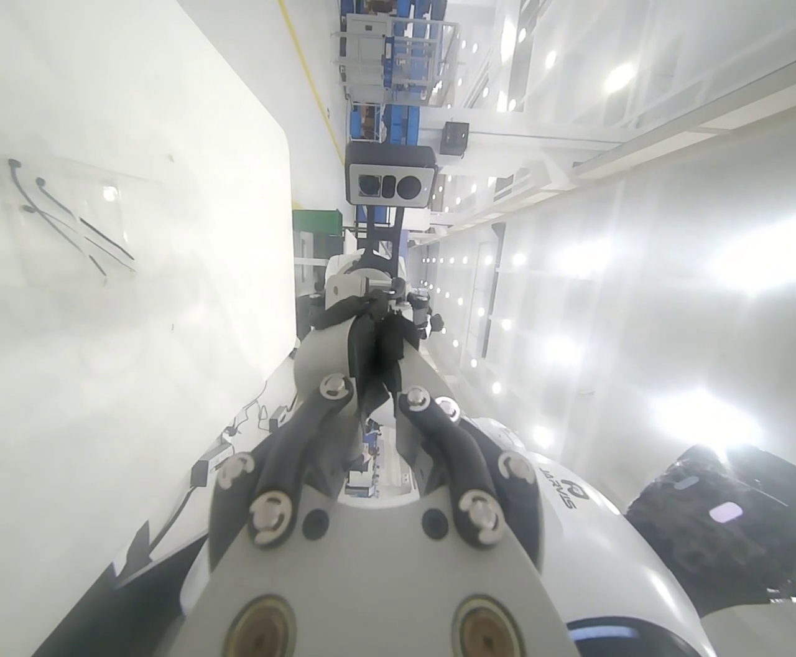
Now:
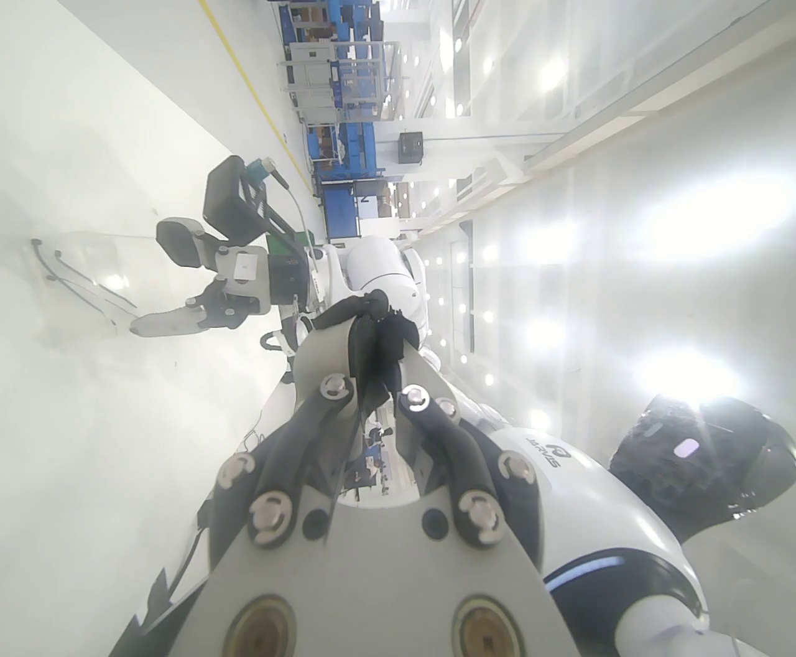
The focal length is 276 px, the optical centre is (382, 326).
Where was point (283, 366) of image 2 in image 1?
[292, 342]
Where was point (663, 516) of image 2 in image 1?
[683, 582]
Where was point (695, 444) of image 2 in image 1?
[738, 510]
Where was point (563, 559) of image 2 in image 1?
[568, 617]
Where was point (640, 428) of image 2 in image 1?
[671, 478]
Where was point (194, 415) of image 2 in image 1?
[186, 384]
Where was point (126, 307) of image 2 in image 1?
[121, 257]
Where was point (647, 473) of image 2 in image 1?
[670, 530]
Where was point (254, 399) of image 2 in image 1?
[254, 374]
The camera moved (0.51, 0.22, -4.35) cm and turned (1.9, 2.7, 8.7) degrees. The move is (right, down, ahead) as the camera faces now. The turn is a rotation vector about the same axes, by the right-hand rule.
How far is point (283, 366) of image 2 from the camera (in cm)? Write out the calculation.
In image 1: (292, 342)
Lens distortion: small
Corrected for the turn = (292, 342) rotated by (-1.9, -2.7, -8.7) degrees = (281, 366)
Parallax in x = 281 - 283 = -2 px, too small to triangulate
Depth: about 87.2 cm
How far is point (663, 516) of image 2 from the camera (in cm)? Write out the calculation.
In image 1: (683, 582)
Lens distortion: small
Corrected for the turn = (683, 582) rotated by (-1.9, -2.7, -8.7) degrees = (698, 538)
Parallax in x = 698 - 663 = 35 px
Pixels from centre = 698 - 382 = 316 px
Depth = (focal length * move right - pixels from centre * move ahead) / parallax = (276 * 0.51 - 316 * (-4.35)) / 35 = (140.76 - (-1374.6)) / 35 = 1515.36 / 35 = 43.3 cm
